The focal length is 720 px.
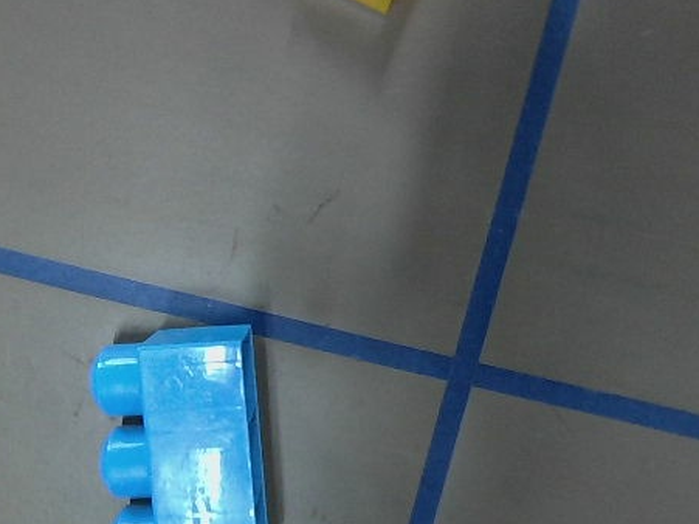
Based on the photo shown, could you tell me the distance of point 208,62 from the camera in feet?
0.89

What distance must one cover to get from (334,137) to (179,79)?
6.1 centimetres

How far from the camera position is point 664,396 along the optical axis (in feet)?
0.94

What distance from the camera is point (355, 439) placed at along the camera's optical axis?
287mm

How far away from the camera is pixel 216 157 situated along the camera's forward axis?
27.3 cm

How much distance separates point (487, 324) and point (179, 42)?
158 mm

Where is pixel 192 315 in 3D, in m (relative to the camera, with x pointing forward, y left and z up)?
(0.279, 0.061, -0.021)

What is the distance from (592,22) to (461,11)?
0.161ft

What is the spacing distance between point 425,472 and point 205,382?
3.93 inches

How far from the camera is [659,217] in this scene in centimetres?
28.0

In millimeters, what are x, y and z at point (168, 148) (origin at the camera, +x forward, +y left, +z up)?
(273, 69, 43)

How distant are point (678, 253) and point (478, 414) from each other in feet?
0.33

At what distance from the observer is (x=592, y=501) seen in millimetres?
292

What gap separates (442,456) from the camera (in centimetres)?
28.8

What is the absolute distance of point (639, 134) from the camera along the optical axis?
276 millimetres

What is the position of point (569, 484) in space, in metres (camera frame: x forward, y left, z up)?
(0.291, -0.090, -0.091)

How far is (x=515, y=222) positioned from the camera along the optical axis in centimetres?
27.9

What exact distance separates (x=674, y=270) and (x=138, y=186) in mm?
209
